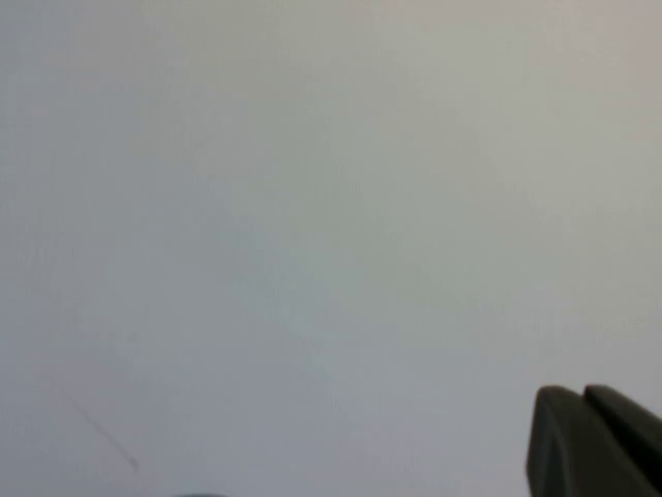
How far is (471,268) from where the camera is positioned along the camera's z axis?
427mm

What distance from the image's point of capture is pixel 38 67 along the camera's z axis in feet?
1.368

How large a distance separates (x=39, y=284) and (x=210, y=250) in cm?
11.9

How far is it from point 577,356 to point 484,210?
12.0 cm

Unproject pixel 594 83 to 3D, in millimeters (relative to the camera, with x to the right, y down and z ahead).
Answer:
(179, -114, 416)

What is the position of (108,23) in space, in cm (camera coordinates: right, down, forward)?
(-14.1, -15.3, 41.4)

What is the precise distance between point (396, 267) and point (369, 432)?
0.117 metres

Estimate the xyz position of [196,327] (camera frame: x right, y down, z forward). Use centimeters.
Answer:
(-8.8, 5.0, 43.3)

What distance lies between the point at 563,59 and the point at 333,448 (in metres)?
0.306

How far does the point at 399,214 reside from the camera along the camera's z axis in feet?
1.392

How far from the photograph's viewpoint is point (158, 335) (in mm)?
434

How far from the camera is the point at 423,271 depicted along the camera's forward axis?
427 mm

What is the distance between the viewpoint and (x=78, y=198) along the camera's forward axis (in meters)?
0.425

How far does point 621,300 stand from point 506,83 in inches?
6.55

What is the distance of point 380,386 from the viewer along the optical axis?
43.5 centimetres

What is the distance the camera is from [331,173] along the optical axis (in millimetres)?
422

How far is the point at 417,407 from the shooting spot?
436 millimetres

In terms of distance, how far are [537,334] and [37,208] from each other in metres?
0.350
